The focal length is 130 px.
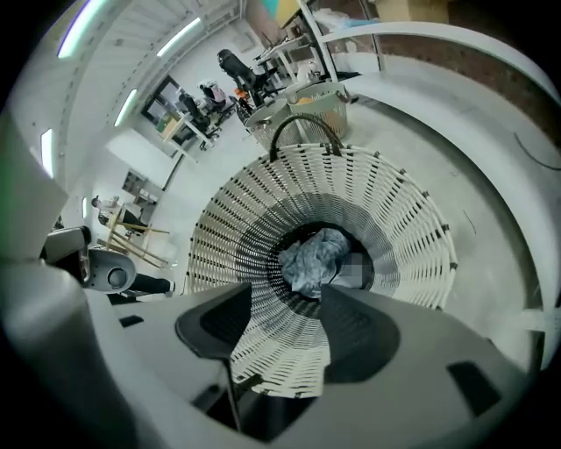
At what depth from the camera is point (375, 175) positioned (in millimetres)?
172

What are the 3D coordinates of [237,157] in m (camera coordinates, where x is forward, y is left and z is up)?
(1.341, 0.534, 0.694)

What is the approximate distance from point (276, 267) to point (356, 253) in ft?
0.94

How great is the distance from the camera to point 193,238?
0.917 feet

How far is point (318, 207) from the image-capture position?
1.222ft

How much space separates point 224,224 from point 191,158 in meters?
2.80

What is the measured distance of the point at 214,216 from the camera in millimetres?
321

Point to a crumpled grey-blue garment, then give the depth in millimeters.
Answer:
(315, 260), 436 millimeters

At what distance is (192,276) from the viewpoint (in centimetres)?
22.7

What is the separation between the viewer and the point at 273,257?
48.9cm

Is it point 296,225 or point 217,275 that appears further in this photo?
point 296,225

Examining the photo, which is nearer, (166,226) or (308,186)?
(308,186)

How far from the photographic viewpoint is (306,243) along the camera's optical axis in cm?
49.3

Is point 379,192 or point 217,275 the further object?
point 217,275

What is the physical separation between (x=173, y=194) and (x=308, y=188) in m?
3.06

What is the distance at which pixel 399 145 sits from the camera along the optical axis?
0.54m

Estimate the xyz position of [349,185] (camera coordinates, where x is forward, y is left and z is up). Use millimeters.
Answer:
(234, -122, 66)

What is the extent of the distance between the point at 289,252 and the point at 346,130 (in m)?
0.82
